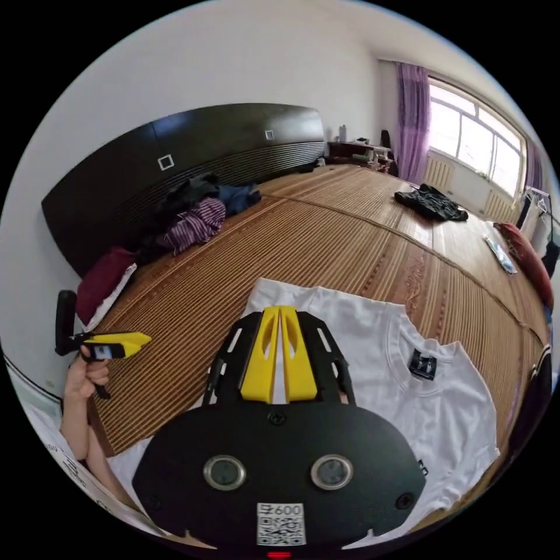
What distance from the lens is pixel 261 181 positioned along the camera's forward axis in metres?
1.449

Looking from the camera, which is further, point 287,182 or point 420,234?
point 287,182

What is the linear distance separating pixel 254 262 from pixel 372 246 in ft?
1.536

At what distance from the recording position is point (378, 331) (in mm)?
362

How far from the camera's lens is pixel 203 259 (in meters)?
0.649

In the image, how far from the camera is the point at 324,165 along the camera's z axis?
1751 mm

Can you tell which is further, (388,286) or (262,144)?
(262,144)

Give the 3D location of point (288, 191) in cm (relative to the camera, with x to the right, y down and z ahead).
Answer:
(5.8, -68.5, 105.8)

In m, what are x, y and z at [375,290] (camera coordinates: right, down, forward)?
(0.292, 0.010, 0.455)

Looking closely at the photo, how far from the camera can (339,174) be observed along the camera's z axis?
1.345 metres

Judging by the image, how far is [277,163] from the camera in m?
1.481

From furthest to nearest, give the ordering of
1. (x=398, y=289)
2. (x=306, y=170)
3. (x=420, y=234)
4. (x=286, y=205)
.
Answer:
(x=306, y=170) → (x=286, y=205) → (x=420, y=234) → (x=398, y=289)

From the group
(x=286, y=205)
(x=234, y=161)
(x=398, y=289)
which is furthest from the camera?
(x=234, y=161)

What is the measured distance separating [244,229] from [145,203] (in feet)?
2.866

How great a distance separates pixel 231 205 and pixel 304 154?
1.516 m

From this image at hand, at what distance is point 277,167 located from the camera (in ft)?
4.936

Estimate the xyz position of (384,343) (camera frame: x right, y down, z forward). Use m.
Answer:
(0.255, 0.137, 0.341)

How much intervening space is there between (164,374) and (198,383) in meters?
0.123

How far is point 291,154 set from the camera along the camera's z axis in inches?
60.98

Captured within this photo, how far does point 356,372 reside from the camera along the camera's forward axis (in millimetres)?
318

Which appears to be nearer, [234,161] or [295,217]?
[295,217]

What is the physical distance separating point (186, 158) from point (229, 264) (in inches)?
43.50

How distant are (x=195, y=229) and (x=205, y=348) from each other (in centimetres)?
59.1
